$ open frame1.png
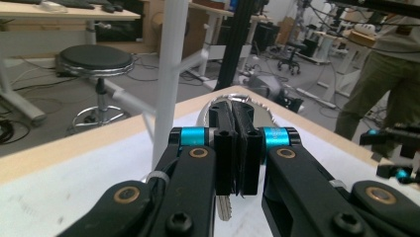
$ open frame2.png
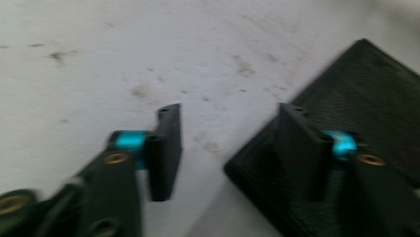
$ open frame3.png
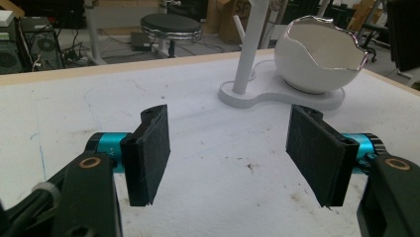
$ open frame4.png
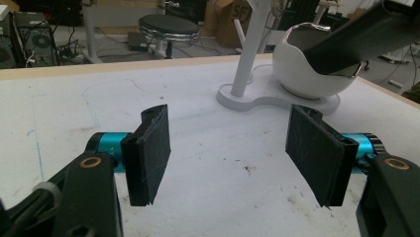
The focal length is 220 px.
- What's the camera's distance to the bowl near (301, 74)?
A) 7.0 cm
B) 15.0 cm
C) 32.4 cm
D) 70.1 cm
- C) 32.4 cm
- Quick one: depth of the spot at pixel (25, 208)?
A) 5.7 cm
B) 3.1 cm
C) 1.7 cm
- A) 5.7 cm
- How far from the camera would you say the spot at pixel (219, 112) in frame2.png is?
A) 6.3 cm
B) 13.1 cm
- B) 13.1 cm
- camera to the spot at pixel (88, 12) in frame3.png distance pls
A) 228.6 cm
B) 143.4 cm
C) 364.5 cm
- B) 143.4 cm
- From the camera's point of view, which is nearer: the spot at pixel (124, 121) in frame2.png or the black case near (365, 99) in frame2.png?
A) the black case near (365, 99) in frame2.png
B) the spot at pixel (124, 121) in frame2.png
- B) the spot at pixel (124, 121) in frame2.png
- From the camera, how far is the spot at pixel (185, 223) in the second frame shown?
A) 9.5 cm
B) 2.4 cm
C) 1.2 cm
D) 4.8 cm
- A) 9.5 cm
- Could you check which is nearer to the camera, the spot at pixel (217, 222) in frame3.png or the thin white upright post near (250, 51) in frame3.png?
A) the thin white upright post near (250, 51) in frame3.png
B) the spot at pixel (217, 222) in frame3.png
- B) the spot at pixel (217, 222) in frame3.png
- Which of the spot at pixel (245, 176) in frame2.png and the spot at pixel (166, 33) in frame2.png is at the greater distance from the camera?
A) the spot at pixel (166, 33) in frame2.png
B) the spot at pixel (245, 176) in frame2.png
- A) the spot at pixel (166, 33) in frame2.png
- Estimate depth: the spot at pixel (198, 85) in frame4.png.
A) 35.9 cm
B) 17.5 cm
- A) 35.9 cm
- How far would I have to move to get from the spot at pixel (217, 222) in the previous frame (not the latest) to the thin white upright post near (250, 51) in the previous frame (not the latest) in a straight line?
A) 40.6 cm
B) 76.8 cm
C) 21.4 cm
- C) 21.4 cm
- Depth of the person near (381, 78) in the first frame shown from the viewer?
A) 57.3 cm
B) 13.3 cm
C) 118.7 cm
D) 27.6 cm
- C) 118.7 cm
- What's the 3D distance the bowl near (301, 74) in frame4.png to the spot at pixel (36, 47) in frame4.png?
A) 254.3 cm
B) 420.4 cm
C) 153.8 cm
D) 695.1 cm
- C) 153.8 cm
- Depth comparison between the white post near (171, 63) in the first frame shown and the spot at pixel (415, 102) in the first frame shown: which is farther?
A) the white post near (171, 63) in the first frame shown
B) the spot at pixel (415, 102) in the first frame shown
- B) the spot at pixel (415, 102) in the first frame shown
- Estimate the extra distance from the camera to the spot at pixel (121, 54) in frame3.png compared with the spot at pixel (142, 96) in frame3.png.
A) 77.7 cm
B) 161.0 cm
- B) 161.0 cm
